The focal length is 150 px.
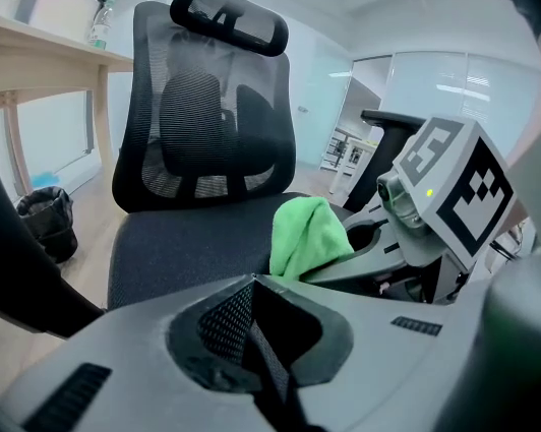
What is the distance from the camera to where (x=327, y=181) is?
257.8 centimetres

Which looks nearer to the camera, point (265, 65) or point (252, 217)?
point (252, 217)

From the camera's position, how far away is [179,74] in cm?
20.9

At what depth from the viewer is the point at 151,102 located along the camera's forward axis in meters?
0.184

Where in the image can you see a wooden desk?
[32, 46]

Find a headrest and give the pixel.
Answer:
[232, 15]

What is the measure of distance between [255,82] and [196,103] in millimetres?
200

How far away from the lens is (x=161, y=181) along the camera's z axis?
0.267 m

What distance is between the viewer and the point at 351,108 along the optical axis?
8.533 feet

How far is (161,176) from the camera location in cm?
26.0

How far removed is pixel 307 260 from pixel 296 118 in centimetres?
281.7

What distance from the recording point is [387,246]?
106mm

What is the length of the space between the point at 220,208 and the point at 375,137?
2.911 m

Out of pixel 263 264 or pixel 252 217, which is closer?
pixel 263 264

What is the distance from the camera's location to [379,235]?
0.120m

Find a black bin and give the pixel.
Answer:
[47,213]

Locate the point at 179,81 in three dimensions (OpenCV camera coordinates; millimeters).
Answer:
(-181, -274, 212)

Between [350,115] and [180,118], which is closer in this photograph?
[180,118]

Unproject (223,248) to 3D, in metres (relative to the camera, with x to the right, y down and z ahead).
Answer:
(-0.065, 0.046, 0.204)

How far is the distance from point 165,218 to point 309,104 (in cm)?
292.3
